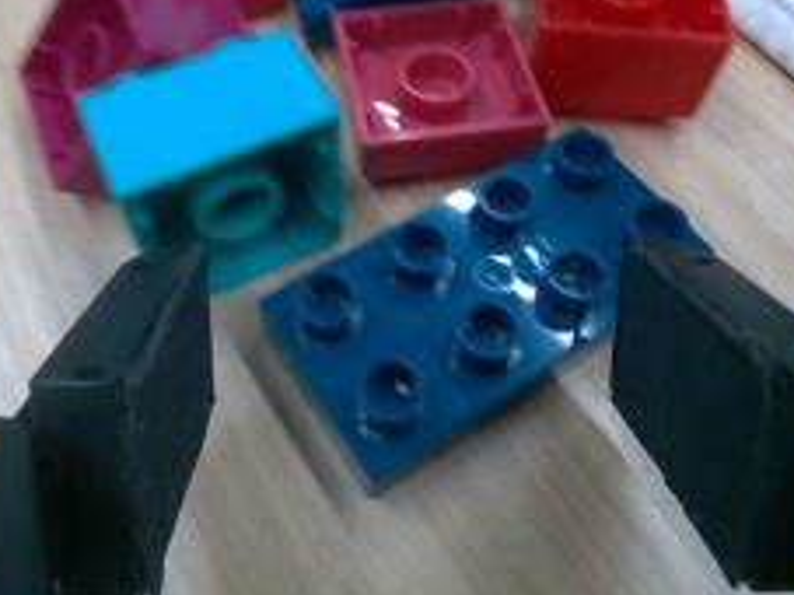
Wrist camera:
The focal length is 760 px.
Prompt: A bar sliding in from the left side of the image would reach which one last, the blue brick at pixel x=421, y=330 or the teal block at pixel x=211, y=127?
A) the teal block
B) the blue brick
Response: B) the blue brick

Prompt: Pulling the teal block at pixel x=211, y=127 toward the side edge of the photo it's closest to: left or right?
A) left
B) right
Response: A) left

